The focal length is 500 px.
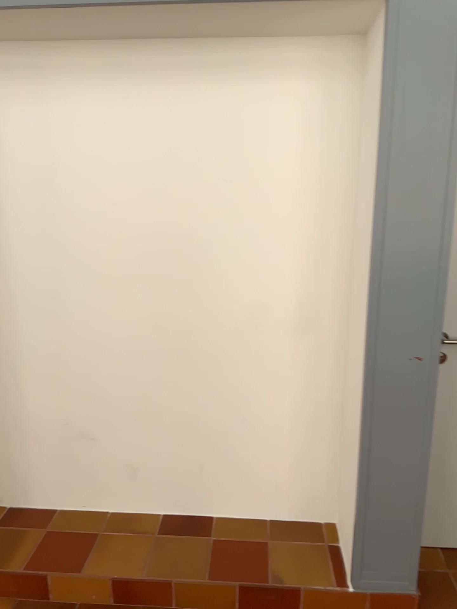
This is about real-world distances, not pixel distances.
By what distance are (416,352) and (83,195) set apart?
142cm

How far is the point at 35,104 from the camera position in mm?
1998

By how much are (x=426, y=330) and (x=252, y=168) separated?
2.95ft

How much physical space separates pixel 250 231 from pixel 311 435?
0.95 m

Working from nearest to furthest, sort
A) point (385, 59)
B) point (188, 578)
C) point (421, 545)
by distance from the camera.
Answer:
point (385, 59) < point (188, 578) < point (421, 545)

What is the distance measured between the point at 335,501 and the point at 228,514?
50 centimetres

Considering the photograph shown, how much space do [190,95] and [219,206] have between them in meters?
0.44

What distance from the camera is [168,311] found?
2154 millimetres

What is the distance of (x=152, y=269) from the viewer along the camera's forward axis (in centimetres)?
212

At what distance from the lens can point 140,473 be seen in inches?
91.7

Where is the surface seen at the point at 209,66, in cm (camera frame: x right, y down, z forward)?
(-7, -88, 193)

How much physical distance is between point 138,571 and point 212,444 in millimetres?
578

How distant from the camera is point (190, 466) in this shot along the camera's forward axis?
231cm

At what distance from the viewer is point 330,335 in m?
2.13

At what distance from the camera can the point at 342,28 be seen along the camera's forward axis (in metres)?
1.80

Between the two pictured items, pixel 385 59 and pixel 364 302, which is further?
pixel 364 302

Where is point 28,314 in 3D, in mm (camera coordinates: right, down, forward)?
(-865, 71, 2191)

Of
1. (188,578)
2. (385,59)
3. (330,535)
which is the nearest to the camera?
(385,59)

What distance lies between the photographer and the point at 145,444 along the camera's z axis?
7.54 ft

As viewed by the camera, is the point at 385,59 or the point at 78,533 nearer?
the point at 385,59

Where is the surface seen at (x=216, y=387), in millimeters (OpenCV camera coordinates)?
(-48, 396, 2217)

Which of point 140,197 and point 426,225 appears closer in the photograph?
point 426,225

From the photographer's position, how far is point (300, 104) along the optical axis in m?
1.94
